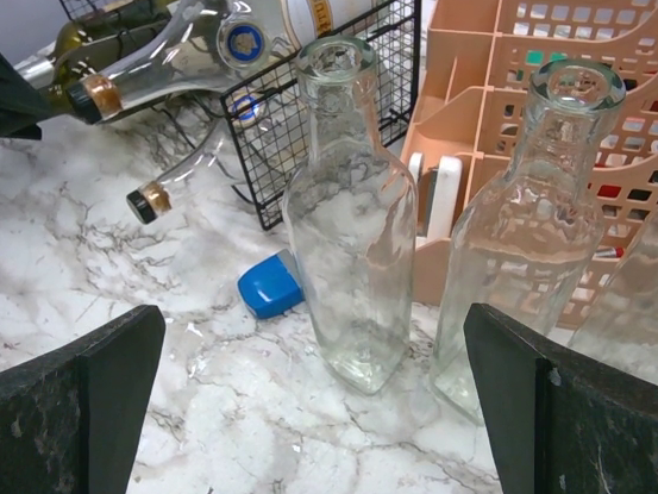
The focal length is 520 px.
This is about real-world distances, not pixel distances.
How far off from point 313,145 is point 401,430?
0.226 m

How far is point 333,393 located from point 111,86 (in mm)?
264

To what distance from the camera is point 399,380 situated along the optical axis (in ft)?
1.244

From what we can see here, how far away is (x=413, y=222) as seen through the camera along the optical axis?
0.259 meters

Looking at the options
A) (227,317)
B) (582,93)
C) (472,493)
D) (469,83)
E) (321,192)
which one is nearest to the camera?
(582,93)

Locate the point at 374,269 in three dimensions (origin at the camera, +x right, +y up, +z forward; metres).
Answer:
(0.023, -0.011, 0.260)

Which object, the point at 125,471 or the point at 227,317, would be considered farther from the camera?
the point at 227,317

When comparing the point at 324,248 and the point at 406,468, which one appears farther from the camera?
the point at 406,468

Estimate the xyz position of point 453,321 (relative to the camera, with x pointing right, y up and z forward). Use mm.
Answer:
(67, -40, 277)

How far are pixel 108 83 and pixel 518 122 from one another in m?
0.326

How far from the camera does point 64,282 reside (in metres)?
0.461

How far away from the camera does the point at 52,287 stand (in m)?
0.460

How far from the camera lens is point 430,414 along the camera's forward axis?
1.187ft

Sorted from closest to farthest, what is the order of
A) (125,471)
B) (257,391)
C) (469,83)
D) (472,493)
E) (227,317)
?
1. (125,471)
2. (472,493)
3. (257,391)
4. (227,317)
5. (469,83)

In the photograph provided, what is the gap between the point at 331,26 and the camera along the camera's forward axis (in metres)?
0.389

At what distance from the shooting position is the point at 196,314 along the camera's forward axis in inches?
16.88

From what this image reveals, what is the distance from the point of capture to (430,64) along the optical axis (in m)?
0.493

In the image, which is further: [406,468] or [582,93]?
[406,468]

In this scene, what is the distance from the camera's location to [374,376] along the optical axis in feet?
1.191

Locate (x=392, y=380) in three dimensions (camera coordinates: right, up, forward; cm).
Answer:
(4.7, -9.8, 38.0)

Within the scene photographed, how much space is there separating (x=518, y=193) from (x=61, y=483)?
177 millimetres

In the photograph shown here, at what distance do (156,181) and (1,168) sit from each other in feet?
0.833

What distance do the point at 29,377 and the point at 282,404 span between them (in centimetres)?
30.1
